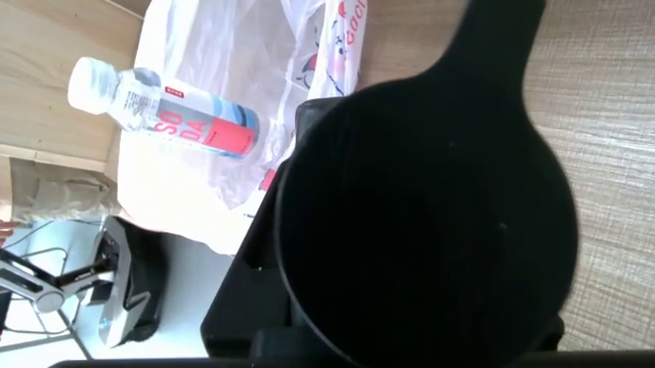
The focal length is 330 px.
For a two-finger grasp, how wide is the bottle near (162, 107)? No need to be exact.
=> 5 cm
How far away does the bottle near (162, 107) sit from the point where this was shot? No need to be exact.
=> 27 cm
